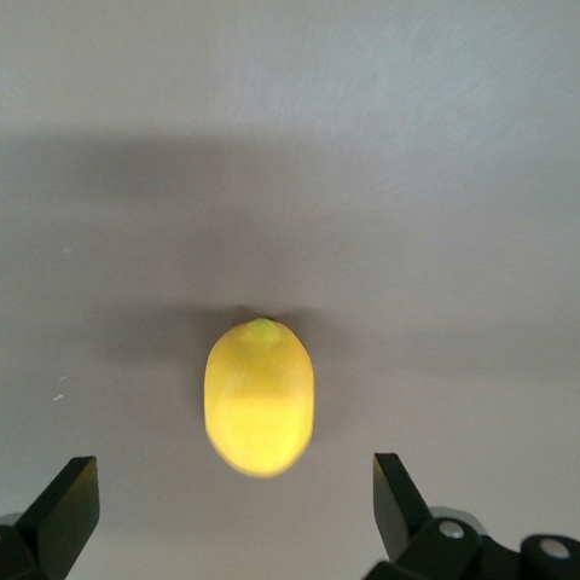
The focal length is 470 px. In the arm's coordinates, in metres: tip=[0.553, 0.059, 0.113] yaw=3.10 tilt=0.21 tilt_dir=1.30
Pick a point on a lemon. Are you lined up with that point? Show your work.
Lemon: pixel (259, 375)
Going straight down, the gripper lands at: (248, 374)
Offset right in the image ~ 0.005 m
Offset up in the image ~ -0.001 m
Image right, in the arm's axes = (cos(yaw), sin(yaw)) = (cos(3.10), sin(3.10)) = (-0.999, 0.042)
Image up, in the arm's axes = (-sin(yaw), cos(yaw)) = (-0.042, -0.999)
Move = offset right * image right + offset up * image up = 0.005 * (-0.999, 0.042) + (-0.001) * (-0.042, -0.999) = (-0.005, 0.001) m
Goal = tip + move = (0.553, 0.059) + (-0.005, 0.001) = (0.548, 0.060) m
Distance to move = sqrt((-0.005)**2 + 0.001**2) = 0.005 m
Lined up (within 0.02 m)? 0.005 < 0.02, so yes
